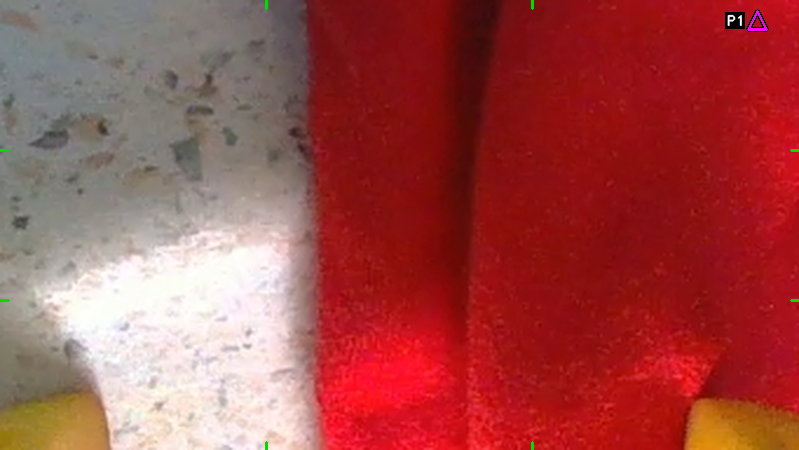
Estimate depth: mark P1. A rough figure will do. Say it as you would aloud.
Seven centimetres

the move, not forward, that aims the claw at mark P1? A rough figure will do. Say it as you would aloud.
Right: three centimetres and up: five centimetres

